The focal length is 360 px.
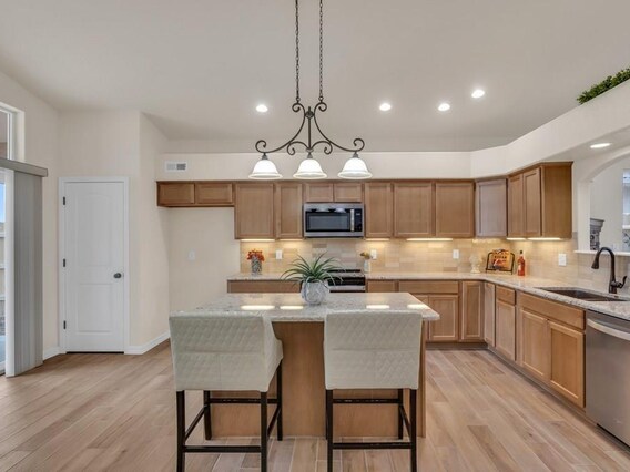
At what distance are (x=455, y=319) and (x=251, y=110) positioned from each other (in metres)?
3.56

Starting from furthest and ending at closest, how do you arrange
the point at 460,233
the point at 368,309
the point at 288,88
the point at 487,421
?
the point at 460,233, the point at 288,88, the point at 487,421, the point at 368,309

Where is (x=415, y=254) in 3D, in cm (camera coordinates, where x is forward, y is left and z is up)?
(498, -141, -26)

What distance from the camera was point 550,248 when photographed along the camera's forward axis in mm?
3972

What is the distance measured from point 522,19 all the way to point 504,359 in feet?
11.1

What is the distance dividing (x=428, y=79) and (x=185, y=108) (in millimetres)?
2796

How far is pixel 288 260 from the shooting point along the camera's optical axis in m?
5.07

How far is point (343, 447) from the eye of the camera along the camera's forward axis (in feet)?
6.61

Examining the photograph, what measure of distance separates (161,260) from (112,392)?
1977mm

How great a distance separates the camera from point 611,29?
2897 mm

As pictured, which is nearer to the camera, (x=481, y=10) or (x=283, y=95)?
(x=481, y=10)

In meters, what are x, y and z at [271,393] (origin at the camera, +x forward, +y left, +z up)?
(2.52, 0.30, -1.10)

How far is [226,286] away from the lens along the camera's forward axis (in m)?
4.96

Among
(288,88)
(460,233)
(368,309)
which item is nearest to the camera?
(368,309)

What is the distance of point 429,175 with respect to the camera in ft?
15.3

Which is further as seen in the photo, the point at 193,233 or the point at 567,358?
the point at 193,233

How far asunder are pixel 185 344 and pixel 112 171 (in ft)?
10.8

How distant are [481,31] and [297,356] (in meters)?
3.04

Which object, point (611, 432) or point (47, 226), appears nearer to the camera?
point (611, 432)

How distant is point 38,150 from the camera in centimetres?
414

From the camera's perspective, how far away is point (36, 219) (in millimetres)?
4072

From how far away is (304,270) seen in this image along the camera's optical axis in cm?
258

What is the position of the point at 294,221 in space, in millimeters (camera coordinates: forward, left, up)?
(4795, 269, 199)
